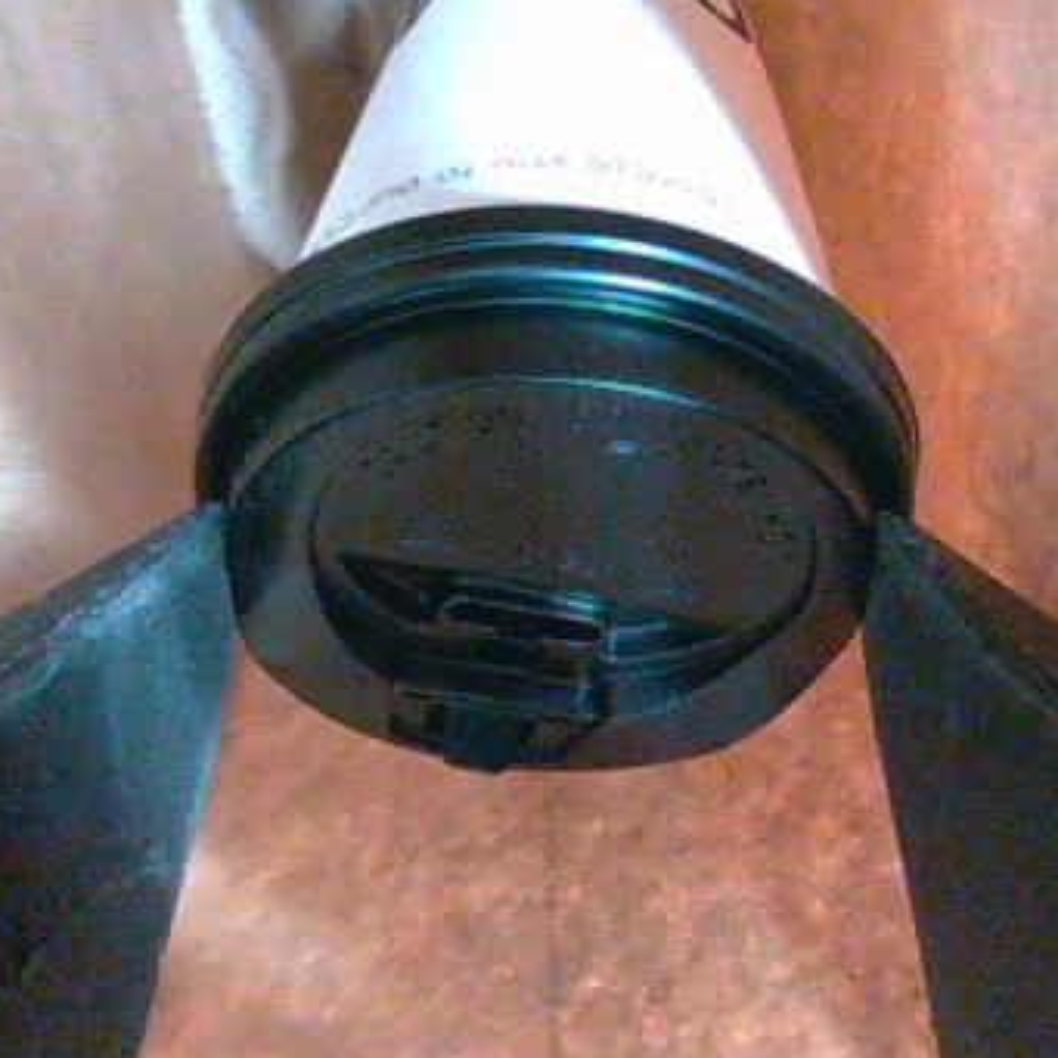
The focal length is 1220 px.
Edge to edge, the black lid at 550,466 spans 8 cm.
